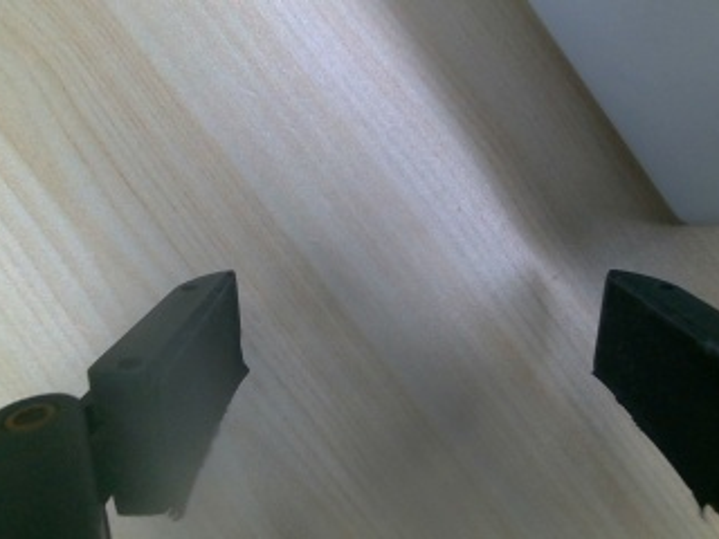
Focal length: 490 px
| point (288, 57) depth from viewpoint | 12.0 centimetres. |
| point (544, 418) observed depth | 12.2 centimetres. |
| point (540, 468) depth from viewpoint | 12.2 centimetres. |
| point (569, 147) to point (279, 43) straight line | 7.6 centimetres. |
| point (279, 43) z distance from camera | 12.0 centimetres. |
